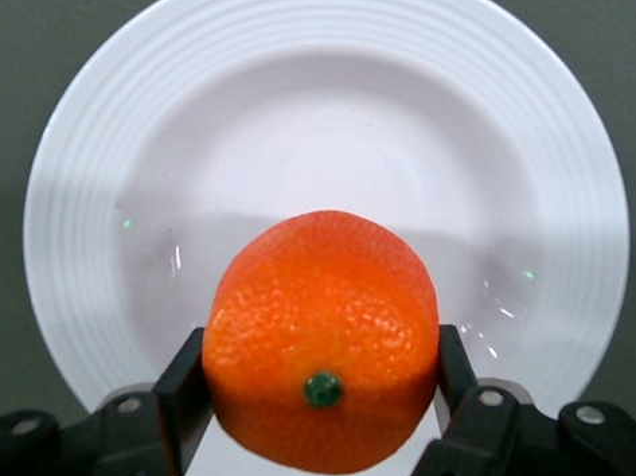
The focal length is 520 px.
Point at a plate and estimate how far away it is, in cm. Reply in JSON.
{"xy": [284, 88], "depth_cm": 19.4}
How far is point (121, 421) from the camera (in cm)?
10.6
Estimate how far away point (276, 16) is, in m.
0.18
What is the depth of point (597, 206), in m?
0.19
